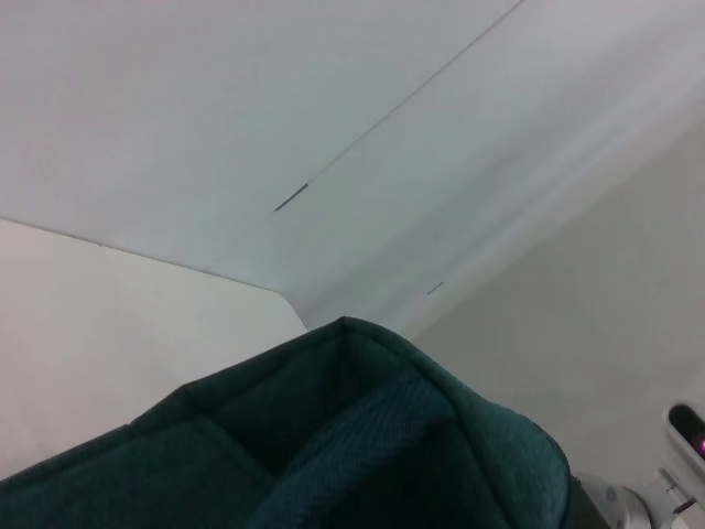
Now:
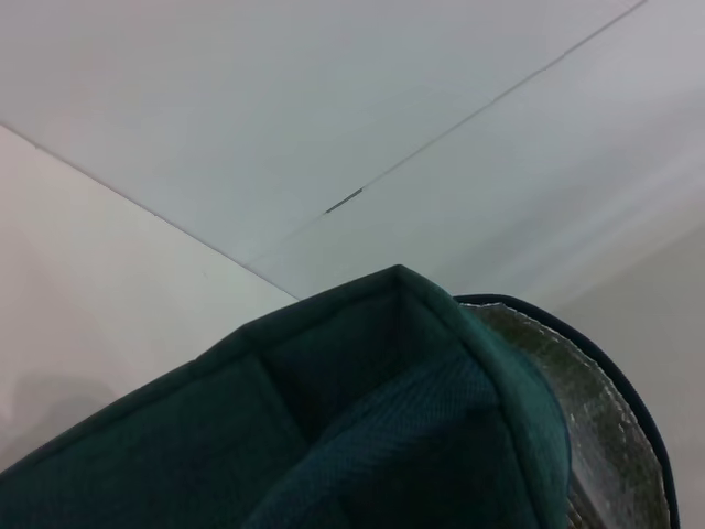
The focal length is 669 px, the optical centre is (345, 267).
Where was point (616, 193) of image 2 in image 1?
[568, 140]
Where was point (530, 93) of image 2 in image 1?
[461, 70]
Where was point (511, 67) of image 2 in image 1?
[436, 52]
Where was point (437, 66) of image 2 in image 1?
[360, 65]
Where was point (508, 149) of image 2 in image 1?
[449, 122]
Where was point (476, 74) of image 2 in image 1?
[401, 64]
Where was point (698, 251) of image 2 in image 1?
[662, 177]
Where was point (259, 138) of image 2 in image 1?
[192, 159]
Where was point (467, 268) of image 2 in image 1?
[430, 231]
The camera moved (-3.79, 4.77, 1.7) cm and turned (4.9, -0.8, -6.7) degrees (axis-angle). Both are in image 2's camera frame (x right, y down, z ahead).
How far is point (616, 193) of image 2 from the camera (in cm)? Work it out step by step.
Match in image 1: (568, 140)
Lens distortion: small
Corrected for the turn = (568, 140) rotated by (-4.9, 0.8, 6.7) degrees = (586, 225)
Parallax in y = 225 - 193 = 32 px
Pixels from centre = 225 - 267 = -42 px
Depth = (focal length * move down - pixels from centre * move ahead) / parallax = (669 * 4.77 - (-42) * 1.7) / 32 = (3191.13 - (-71.4)) / 32 = 3262.53 / 32 = 102.0 cm
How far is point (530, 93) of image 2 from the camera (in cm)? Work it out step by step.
Match in image 1: (461, 70)
Lens distortion: small
Corrected for the turn = (461, 70) rotated by (-4.9, 0.8, 6.7) degrees = (487, 145)
Parallax in y = 145 - 93 = 52 px
Pixels from centre = 145 - 267 = -122 px
Depth = (focal length * move down - pixels from centre * move ahead) / parallax = (669 * 4.77 - (-122) * 1.7) / 52 = (3191.13 - (-207.4)) / 52 = 3398.53 / 52 = 65.4 cm
